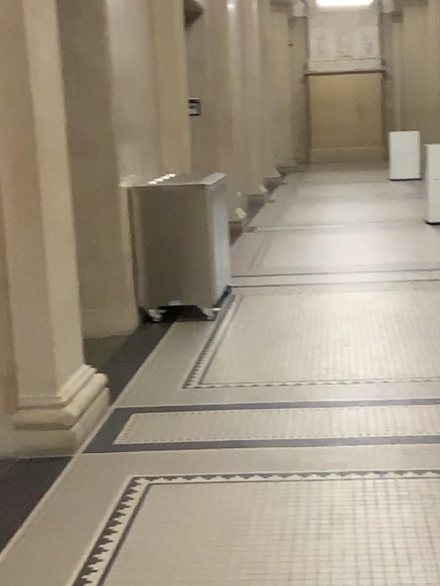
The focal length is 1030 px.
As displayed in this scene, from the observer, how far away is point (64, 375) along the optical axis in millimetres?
5008

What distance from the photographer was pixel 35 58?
4.54 meters

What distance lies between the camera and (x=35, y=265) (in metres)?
4.74

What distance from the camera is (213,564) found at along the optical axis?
3.45 metres

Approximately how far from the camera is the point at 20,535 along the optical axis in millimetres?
3780

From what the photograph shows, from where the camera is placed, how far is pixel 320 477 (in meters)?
4.21

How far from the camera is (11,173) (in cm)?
463
